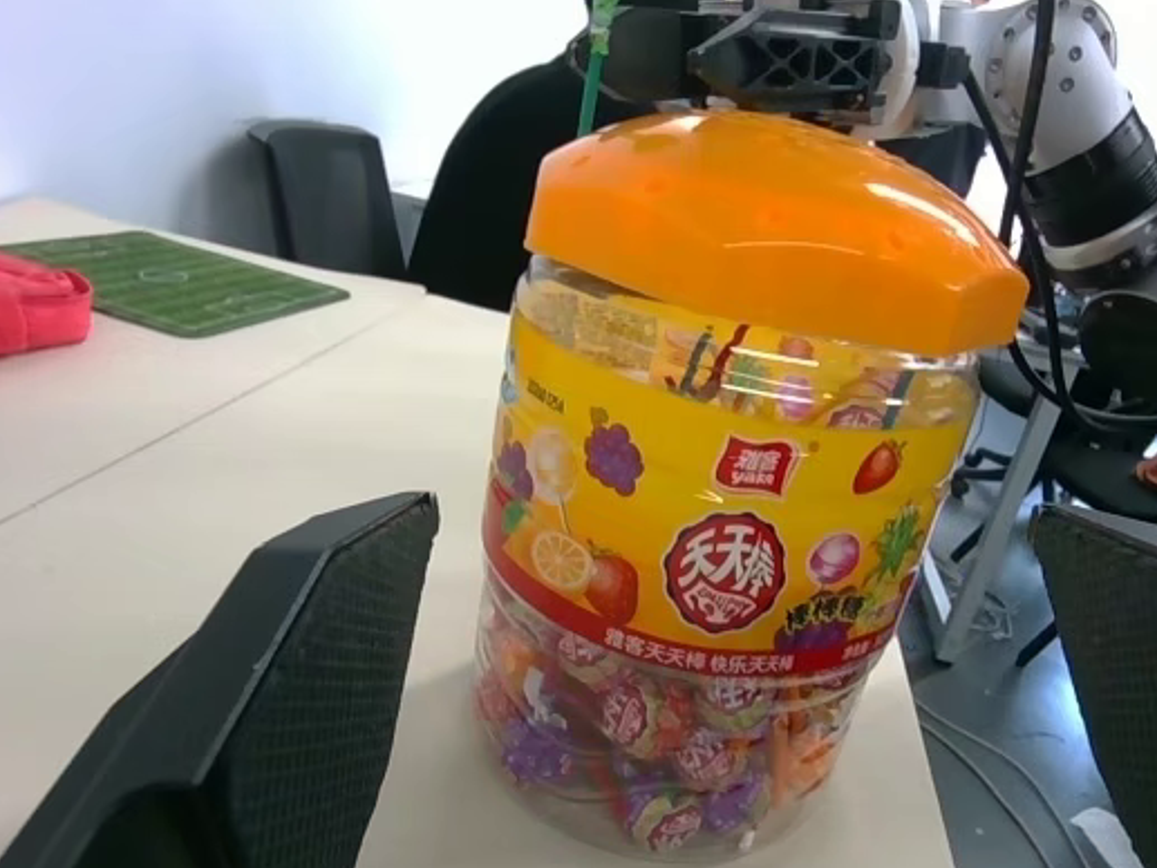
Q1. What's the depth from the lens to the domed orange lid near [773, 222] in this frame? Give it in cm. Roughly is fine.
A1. 18 cm.

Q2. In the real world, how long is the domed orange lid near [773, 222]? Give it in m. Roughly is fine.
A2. 0.11 m.

